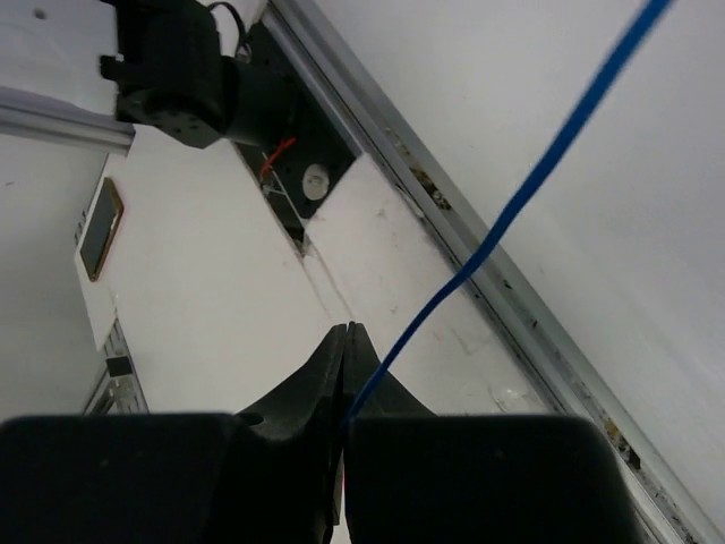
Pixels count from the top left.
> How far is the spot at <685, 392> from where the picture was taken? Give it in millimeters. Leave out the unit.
199
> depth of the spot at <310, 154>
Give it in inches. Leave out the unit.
14
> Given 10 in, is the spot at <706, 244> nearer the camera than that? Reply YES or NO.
YES
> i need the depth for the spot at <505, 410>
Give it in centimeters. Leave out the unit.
26
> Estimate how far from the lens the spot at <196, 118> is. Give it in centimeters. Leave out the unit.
30
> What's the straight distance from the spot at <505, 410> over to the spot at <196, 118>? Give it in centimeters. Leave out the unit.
27
